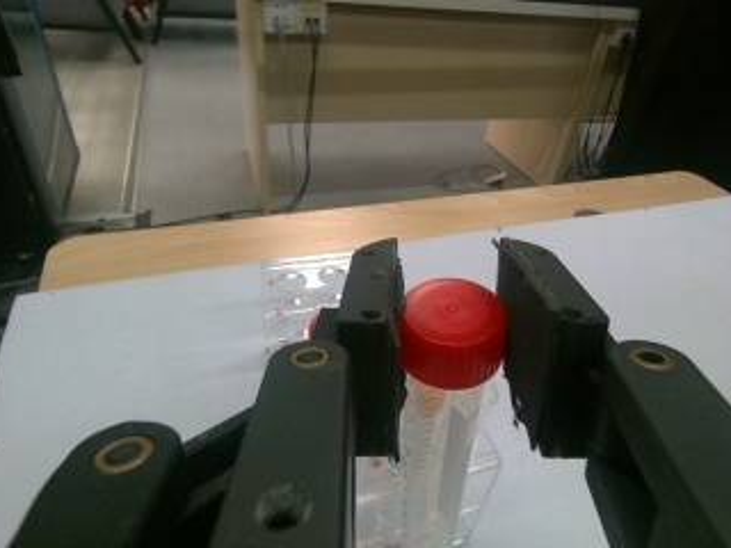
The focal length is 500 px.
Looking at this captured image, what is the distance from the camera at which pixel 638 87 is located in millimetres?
1371

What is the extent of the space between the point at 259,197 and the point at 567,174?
1.17 meters

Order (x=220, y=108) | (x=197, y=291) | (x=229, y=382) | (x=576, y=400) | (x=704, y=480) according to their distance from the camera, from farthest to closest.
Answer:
(x=220, y=108)
(x=197, y=291)
(x=229, y=382)
(x=576, y=400)
(x=704, y=480)

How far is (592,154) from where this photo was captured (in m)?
1.81

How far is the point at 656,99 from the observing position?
134.7 centimetres

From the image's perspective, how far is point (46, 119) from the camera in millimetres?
1482

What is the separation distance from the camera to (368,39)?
4.754 feet

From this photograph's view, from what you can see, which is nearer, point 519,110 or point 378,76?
point 378,76

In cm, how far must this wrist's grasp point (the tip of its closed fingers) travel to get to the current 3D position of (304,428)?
6.0

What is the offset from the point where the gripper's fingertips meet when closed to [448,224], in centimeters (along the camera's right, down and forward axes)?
(7.1, -5.4, 40.8)

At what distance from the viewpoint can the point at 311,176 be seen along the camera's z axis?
1.96m

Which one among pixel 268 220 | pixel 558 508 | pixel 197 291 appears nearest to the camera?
pixel 558 508

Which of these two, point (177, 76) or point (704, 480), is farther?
point (177, 76)

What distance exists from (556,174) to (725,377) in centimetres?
166.8

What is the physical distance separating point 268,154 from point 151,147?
774mm

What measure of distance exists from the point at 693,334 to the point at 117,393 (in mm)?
418

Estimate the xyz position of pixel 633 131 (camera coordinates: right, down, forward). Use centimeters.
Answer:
(79.2, -42.2, 140.9)

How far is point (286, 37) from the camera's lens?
1.40m

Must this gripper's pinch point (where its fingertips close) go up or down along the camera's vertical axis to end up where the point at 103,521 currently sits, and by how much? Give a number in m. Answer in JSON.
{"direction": "down", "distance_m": 0.023}

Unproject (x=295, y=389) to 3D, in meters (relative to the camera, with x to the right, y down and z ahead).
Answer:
(-0.009, 0.015, 0.065)

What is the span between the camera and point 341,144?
2240mm

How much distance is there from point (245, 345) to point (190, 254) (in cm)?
14.6

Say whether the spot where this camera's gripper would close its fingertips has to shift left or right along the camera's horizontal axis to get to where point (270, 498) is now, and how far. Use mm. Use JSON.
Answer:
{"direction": "left", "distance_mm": 26}

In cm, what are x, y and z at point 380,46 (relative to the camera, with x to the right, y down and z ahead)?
(4.6, -67.5, 146.9)

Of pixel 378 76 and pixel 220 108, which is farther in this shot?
pixel 220 108

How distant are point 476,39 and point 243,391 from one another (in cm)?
151.2

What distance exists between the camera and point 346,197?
185.4 cm
